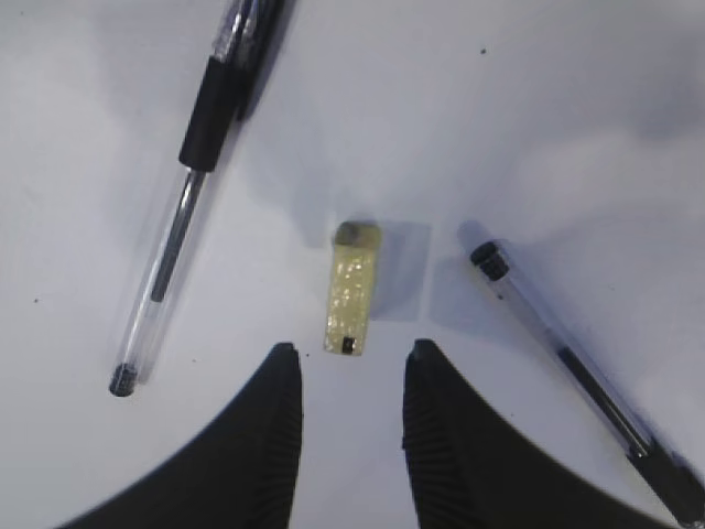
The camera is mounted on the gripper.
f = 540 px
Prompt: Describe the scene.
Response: Two clear pens with black grips lie on a pale surface, with a small yellowish block between them. The dark tips of a gripper reach in from the bottom edge. A few small dark specks are scattered on the surface.

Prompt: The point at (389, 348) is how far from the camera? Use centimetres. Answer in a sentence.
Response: The range from the camera to the point at (389, 348) is 17.2 centimetres.

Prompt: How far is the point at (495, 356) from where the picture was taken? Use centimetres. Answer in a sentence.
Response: The camera is separated from the point at (495, 356) by 16.9 centimetres.

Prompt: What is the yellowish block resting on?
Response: A pale, whitish surface

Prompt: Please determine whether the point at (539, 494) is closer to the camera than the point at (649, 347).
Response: Yes

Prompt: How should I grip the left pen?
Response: Across its barrel, gently

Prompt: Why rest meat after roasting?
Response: So it keeps its juices

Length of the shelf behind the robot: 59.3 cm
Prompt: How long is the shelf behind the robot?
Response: 59.3 cm

